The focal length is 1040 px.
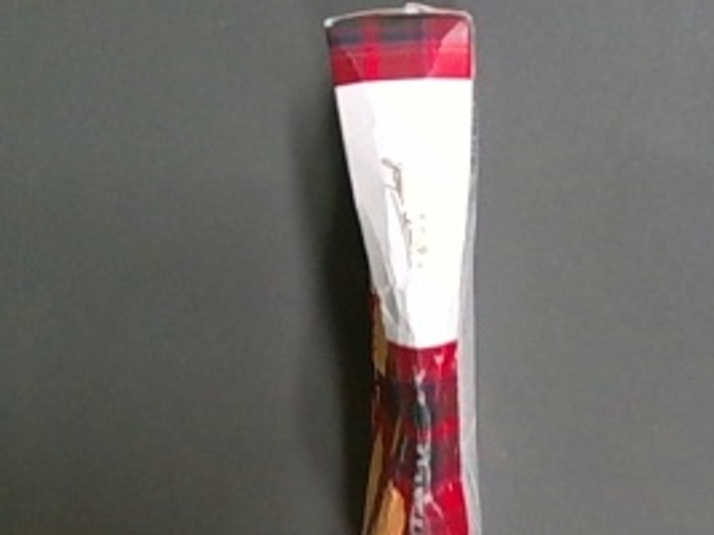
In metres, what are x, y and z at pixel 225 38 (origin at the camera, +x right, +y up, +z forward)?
(-0.047, 0.084, 0.394)

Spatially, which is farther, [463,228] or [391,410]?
[391,410]

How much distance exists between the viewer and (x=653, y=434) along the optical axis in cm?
38.8

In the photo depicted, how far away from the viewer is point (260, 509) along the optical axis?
1.357ft

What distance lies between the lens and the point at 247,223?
1.315ft

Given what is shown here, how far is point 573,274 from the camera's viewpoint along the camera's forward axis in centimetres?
38.5

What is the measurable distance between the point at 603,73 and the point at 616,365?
0.11m

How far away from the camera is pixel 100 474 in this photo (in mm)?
421

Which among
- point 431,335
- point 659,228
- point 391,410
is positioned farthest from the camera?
point 659,228

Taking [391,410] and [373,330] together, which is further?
[373,330]

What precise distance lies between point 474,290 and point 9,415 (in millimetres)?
188

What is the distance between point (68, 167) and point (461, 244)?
0.602 ft

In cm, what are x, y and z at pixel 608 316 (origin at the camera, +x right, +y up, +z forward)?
(9.6, -1.9, 38.5)

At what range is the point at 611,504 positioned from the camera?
394mm

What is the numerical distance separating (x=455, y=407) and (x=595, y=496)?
129mm

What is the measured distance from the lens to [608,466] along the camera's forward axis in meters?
0.39

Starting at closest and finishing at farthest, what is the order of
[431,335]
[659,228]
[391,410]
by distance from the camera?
[431,335], [391,410], [659,228]

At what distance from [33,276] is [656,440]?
247 millimetres

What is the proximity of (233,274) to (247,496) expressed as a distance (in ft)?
0.29

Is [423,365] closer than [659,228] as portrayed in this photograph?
Yes

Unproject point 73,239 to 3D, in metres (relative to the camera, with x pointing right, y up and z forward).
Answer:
(-0.106, 0.010, 0.411)

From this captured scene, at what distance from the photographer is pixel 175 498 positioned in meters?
0.42

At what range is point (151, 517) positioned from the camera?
420 millimetres
